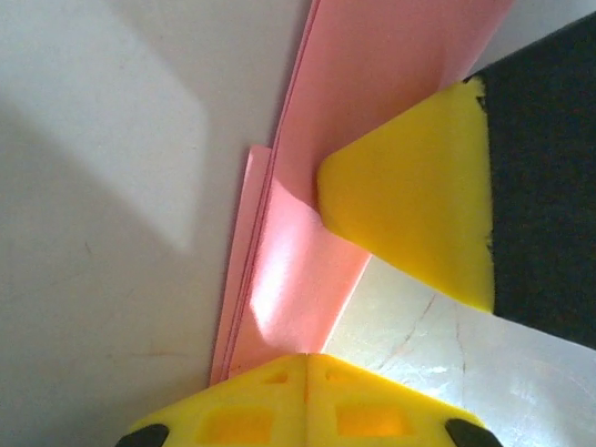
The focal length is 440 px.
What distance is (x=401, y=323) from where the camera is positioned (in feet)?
0.39

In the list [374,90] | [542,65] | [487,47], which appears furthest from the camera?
[487,47]

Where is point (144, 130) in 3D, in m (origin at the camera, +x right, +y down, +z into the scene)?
(-0.025, -0.015, 0.070)

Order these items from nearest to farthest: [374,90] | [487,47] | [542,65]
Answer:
[542,65]
[374,90]
[487,47]

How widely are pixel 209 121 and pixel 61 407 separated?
0.05m

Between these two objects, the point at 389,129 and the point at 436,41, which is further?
the point at 436,41

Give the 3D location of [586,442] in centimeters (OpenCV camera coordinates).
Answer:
(16.0, 12.1, 24.1)

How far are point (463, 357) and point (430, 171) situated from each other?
0.10 metres

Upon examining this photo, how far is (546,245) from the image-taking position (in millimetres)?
60

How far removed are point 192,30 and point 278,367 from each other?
0.205ft

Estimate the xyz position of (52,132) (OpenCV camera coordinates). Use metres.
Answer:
(-0.035, -0.013, 0.062)

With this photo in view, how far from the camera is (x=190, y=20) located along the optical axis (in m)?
0.07

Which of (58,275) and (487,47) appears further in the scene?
(487,47)

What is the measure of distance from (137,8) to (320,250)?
5.8 centimetres

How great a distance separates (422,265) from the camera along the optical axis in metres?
0.07

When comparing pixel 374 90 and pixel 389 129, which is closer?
pixel 389 129

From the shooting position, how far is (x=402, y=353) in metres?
0.12

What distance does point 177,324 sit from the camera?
0.08 m

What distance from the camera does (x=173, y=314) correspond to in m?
0.08

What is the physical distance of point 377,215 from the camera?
0.258 feet

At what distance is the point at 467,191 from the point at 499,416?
0.14 m

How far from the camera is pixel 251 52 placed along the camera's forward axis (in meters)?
0.08
